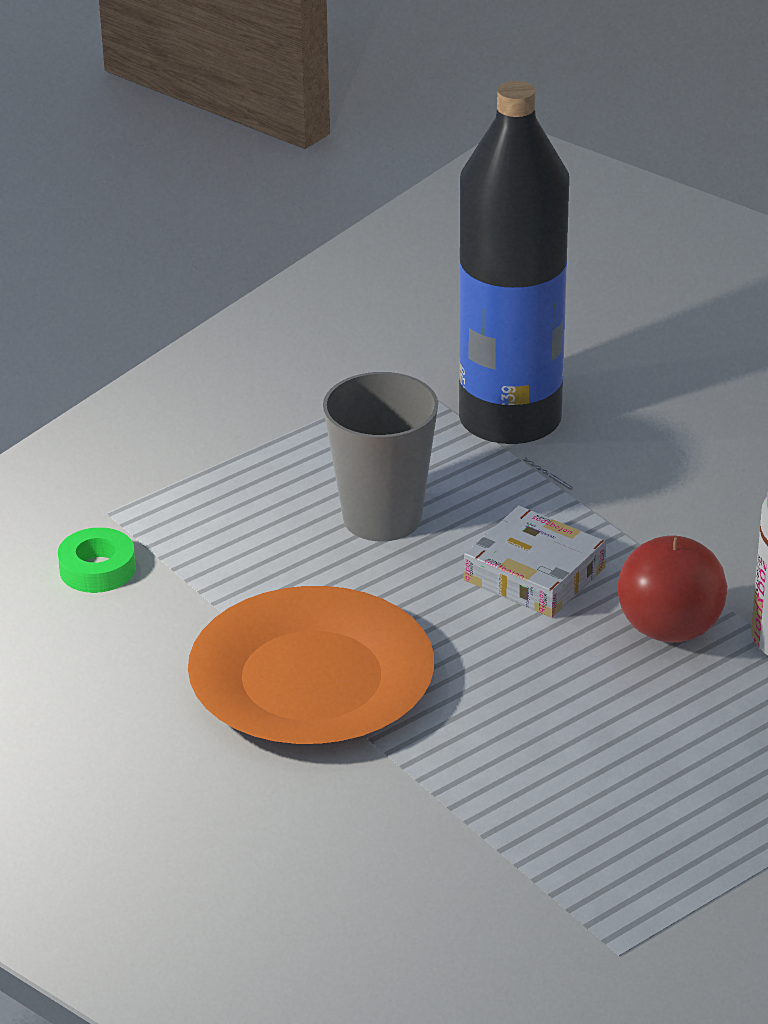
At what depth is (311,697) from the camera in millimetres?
2076

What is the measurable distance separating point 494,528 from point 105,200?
7.076 feet

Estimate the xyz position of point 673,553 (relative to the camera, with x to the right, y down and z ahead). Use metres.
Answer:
(0.218, 0.031, 2.094)

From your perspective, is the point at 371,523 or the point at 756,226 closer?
the point at 371,523

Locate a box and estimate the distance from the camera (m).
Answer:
(534, 561), 2.168 m

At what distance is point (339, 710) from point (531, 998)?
31.5 cm

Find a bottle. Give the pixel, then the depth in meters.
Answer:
(512,276), 2.243 meters

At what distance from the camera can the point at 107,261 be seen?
4.098 m

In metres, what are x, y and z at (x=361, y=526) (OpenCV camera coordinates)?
(-0.018, 0.012, 2.230)

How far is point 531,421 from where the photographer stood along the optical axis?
2.332m

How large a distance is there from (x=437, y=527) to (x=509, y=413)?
135 mm

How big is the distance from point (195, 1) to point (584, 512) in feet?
7.479

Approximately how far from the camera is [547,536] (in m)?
2.193

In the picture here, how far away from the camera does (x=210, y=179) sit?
428.7cm

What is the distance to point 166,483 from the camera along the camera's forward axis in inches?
90.72

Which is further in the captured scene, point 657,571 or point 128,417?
point 128,417

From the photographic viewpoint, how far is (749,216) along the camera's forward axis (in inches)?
103.85

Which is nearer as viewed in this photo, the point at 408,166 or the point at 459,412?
the point at 459,412

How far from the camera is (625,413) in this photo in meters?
2.378
